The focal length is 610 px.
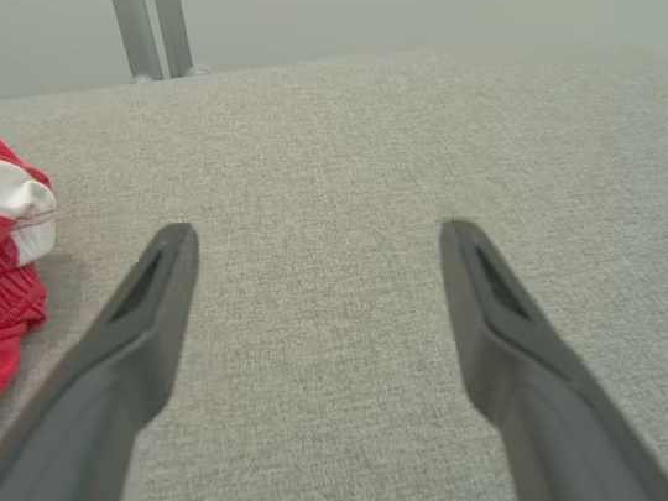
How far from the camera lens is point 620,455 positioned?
2.72 inches

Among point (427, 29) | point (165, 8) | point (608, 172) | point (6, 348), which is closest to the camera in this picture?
point (6, 348)

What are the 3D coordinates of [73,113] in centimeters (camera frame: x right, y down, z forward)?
(-17.3, -9.1, 38.9)

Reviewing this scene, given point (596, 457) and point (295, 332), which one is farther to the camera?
point (295, 332)

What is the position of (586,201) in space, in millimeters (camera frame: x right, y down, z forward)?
(118, -24, 292)

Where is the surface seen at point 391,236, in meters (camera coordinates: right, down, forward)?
(0.025, -0.006, 0.273)

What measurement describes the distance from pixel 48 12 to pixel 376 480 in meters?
0.68

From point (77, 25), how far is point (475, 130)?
1.780 feet

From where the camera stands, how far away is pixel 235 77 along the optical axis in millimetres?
432

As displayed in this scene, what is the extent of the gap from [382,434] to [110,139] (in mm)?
239

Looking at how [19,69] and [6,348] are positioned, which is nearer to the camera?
[6,348]

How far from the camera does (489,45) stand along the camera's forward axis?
0.79 metres

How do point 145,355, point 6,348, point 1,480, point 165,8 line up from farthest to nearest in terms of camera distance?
point 165,8 > point 6,348 > point 145,355 > point 1,480

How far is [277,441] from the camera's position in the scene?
201 mm

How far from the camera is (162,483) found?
0.19 m

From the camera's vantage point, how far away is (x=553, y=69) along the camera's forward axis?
16.28 inches

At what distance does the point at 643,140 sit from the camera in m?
0.34

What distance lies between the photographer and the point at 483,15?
2.516 feet

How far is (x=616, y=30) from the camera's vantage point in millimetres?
809

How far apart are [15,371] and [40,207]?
0.195ft

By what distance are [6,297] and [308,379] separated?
11.2 centimetres

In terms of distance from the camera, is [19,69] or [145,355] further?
[19,69]

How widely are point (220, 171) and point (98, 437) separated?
0.832ft
